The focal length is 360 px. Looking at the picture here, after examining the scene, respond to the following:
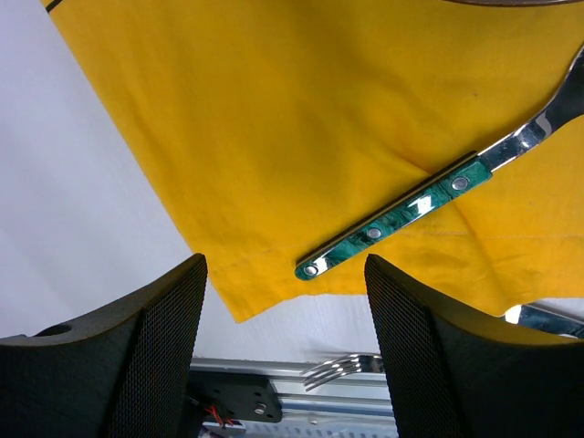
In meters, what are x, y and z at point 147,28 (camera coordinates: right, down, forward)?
(-0.058, -0.077, 0.142)

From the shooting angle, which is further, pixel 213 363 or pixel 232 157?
pixel 213 363

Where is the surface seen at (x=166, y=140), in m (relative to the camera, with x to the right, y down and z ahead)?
(-0.060, -0.038, 0.168)

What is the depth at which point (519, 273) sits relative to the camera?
0.18 metres

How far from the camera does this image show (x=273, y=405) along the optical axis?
326 mm

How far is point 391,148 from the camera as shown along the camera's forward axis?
15.5 centimetres

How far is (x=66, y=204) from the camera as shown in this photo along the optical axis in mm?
223

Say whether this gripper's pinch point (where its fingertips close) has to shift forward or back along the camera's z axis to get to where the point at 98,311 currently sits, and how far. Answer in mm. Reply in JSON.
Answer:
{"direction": "back", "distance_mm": 59}

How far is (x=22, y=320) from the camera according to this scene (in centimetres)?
33.1

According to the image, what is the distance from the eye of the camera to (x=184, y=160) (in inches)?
6.84

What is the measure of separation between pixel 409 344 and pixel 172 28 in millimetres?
142

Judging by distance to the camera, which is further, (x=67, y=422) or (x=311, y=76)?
(x=311, y=76)

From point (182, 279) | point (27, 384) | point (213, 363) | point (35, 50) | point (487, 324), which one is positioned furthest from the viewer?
point (213, 363)

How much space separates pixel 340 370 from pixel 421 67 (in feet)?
0.73

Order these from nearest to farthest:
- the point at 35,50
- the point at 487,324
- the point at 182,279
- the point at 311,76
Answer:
the point at 487,324, the point at 182,279, the point at 311,76, the point at 35,50

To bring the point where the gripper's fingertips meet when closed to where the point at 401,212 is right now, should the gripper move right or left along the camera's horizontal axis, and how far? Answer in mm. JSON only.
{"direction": "right", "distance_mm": 55}

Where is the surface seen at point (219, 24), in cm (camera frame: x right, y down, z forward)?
(-2.8, -7.5, 13.5)

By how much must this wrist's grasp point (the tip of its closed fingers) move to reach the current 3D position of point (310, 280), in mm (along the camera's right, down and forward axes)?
(14, 17, 64)

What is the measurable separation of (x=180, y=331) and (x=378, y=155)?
0.11 metres

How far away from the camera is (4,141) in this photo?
20.0 centimetres

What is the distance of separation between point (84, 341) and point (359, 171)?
13.0cm

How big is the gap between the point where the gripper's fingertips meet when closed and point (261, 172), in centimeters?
5.0

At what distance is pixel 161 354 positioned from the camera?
0.10m

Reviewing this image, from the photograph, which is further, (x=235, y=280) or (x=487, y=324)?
(x=235, y=280)

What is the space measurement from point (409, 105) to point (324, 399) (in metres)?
0.27

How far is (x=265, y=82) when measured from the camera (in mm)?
146

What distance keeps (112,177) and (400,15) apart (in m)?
0.17
